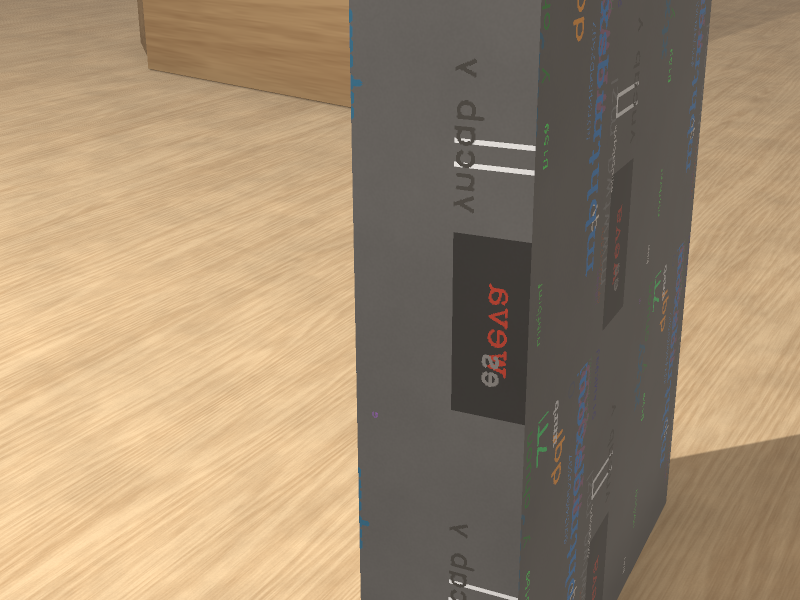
**Question:** Please compare point (x=470, y=21) and point (x=347, y=451) and say which is nearer to the camera.
**Answer:** Point (x=470, y=21)

**Question:** Estimate depth: point (x=676, y=477).
**Answer:** 56.7 cm

**Question:** Point (x=666, y=281) farther than point (x=406, y=368) by?
**Answer:** 13.5 cm

**Question:** From the camera, how far is point (x=637, y=433)?
**Answer:** 45.8 cm

**Question:** How far into the scene is point (x=403, y=473), counting from the camera?
**Answer:** 34.2 cm

